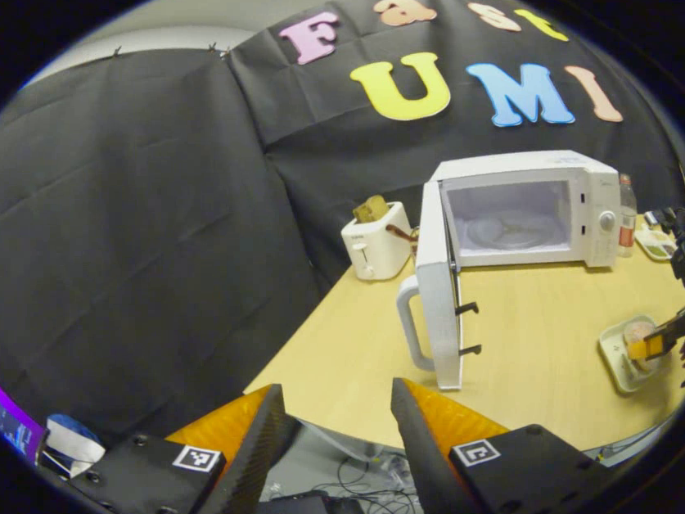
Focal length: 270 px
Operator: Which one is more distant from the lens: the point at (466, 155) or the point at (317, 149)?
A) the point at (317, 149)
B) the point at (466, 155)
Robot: A
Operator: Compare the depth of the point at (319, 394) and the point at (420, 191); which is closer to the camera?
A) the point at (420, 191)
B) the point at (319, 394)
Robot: B
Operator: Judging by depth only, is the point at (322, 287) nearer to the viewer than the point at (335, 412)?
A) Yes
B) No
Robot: B
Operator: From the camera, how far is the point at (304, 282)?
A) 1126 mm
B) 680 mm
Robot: A
